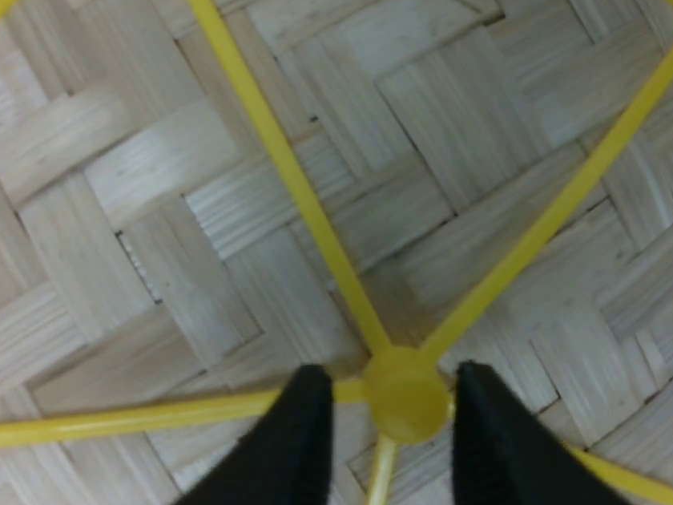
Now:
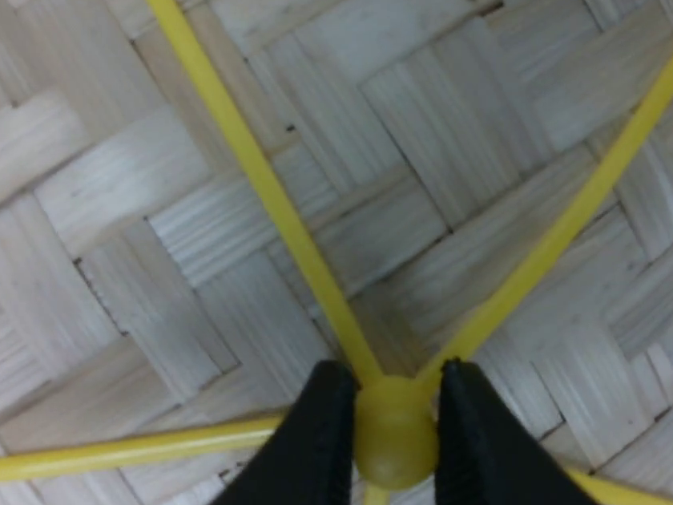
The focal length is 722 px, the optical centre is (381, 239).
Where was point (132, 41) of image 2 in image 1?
[176, 40]
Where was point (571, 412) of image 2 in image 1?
[566, 390]
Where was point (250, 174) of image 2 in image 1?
[276, 159]
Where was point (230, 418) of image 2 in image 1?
[250, 385]
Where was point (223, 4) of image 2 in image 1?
[257, 10]
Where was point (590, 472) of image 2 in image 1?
[585, 449]
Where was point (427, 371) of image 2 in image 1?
[431, 342]
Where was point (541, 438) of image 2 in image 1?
[539, 413]
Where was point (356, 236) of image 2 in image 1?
[370, 218]
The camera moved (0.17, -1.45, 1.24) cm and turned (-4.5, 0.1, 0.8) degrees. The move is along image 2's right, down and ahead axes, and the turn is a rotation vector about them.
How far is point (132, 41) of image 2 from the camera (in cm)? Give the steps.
In image 1: (176, 40)
Lens distortion: small
Corrected for the turn = (176, 40) rotated by (4.5, -0.1, -0.8) degrees = (166, -20)
Shift in y = -20 − 41 = -61 px
Pixels from centre = -20 − 239 = -259 px
Depth = (focal length × move down − pixels from centre × move ahead) ÷ shift = (722 × (-1.45) − (-259) × 1.24) ÷ (-61) = (-1046.9 − (-321.16)) ÷ (-61) = -725.74 ÷ (-61) = 11.9 cm
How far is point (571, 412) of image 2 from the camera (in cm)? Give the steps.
In image 1: (566, 390)
Lens distortion: small
Corrected for the turn = (566, 390) rotated by (4.5, -0.1, -0.8) degrees = (564, 329)
Shift in y = 329 − 412 = -83 px
Pixels from centre = 329 − 239 = 90 px
Depth = (focal length × move down − pixels from centre × move ahead) ÷ shift = (722 × (-1.45) − 90 × 1.24) ÷ (-83) = (-1046.9 − 111.6) ÷ (-83) = -1158.5 ÷ (-83) = 14.0 cm
